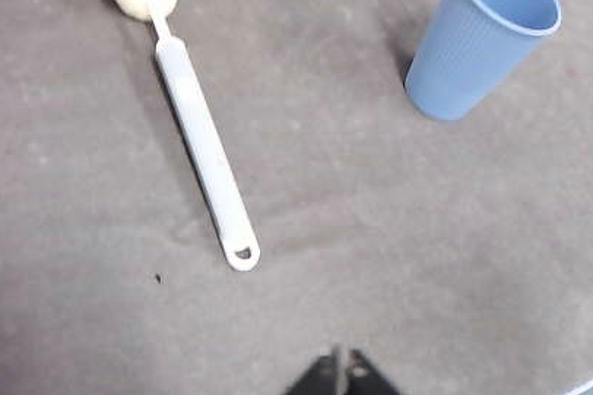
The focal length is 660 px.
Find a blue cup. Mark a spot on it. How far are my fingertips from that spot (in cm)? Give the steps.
Where the fingertips would meet: at (342, 372), depth ≈ 13.3 cm
Blue cup: at (482, 24), depth ≈ 44.1 cm
Ahead = object depth - fingertip depth = 44.1 - 13.3 = 30.8 cm
Right of the fingertips ≈ 9.3 cm
Down from the fingertips ≈ -16.9 cm
Straight-line distance = sqrt(ahead^2 + right^2 + down^2) = sqrt(30.8^2 + 9.3^2 + (-16.9)^2) = 36.3 cm
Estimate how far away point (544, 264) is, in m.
0.486
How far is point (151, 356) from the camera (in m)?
0.341
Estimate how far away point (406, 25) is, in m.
0.577
